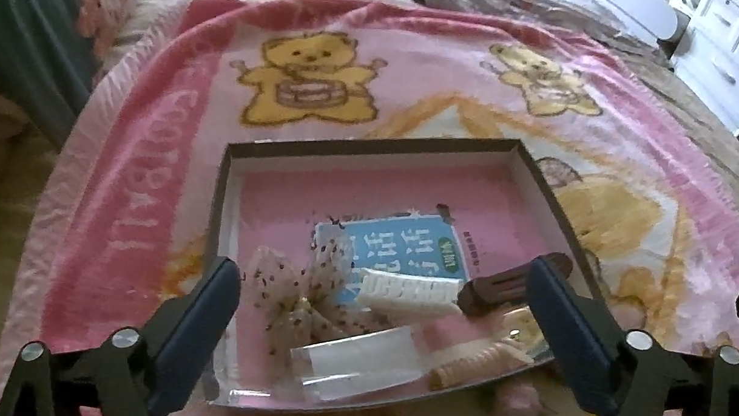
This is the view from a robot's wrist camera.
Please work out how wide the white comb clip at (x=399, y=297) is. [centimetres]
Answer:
3.0 centimetres
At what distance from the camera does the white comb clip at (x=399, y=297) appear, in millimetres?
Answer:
243 millimetres
